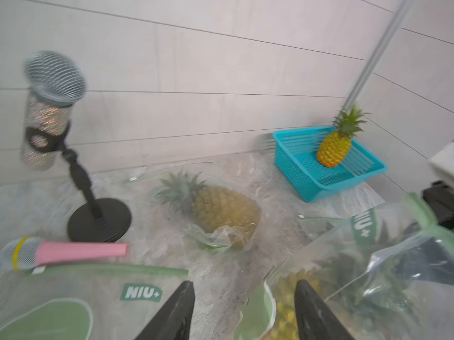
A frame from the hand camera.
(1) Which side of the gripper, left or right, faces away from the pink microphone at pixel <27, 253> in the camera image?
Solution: right
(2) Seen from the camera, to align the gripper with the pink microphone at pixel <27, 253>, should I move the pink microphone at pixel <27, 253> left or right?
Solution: right
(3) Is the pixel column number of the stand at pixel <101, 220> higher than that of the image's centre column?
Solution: no
